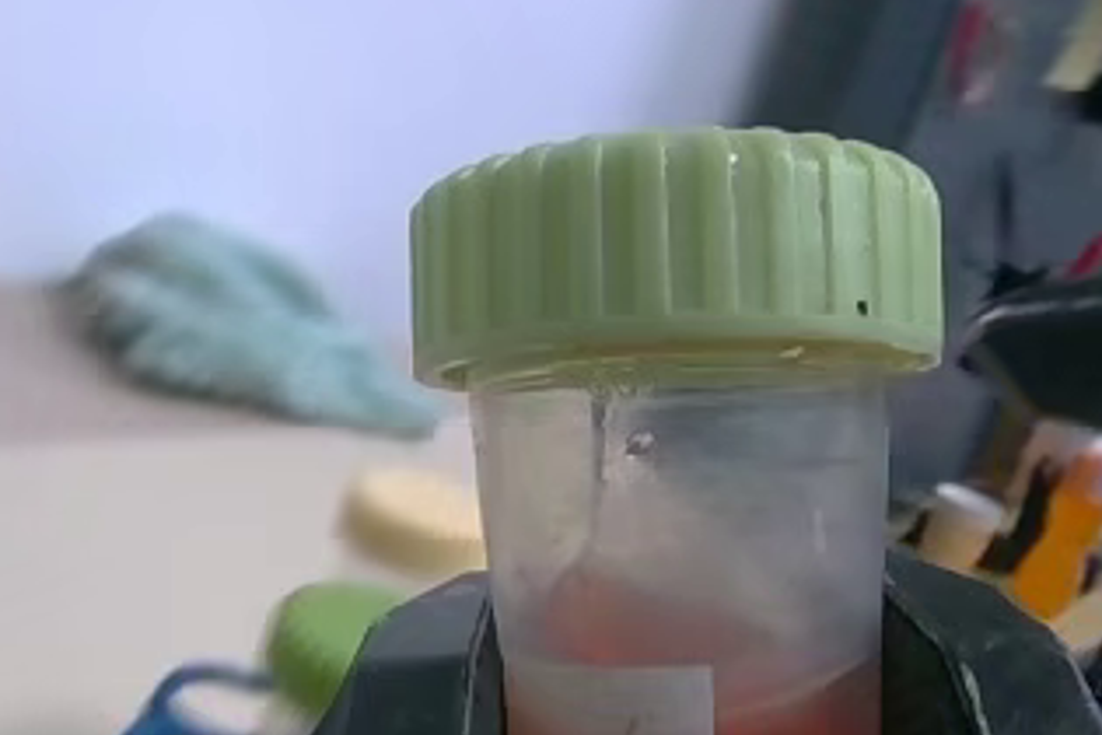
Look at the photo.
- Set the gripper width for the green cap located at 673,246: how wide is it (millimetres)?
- 12 millimeters.
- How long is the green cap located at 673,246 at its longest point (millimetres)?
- 32 millimeters.
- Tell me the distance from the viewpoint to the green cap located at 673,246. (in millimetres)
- 74 millimeters.
